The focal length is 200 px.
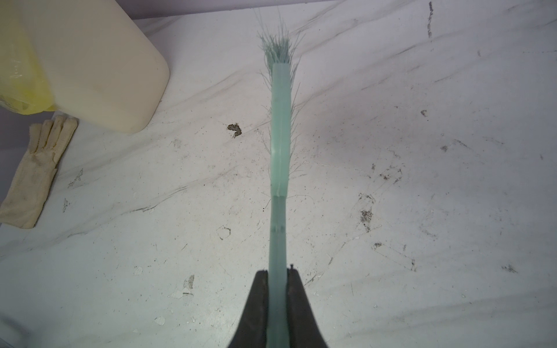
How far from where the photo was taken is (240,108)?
1.213 ft

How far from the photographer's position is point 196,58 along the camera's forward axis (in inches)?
16.98

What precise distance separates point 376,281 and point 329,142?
19.0 centimetres

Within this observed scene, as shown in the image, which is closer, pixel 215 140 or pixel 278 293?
pixel 278 293

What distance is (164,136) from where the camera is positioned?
394 millimetres

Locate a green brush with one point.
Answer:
[278,120]

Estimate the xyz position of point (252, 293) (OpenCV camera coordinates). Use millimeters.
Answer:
(-9, 46, 77)

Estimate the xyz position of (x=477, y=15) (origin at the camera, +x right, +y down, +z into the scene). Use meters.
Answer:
(0.321, -0.226, 0.308)

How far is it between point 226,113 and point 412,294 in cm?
38.0

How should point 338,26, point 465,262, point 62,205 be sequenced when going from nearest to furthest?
point 465,262
point 338,26
point 62,205

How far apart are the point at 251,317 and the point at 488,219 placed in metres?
0.321

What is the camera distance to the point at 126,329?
309mm

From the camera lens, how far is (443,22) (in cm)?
31.9

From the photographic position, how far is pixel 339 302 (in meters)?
0.252

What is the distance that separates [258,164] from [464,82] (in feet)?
1.083

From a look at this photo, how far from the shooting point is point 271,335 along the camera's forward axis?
71 millimetres

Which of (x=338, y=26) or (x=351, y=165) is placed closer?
(x=351, y=165)

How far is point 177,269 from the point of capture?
12.39 inches
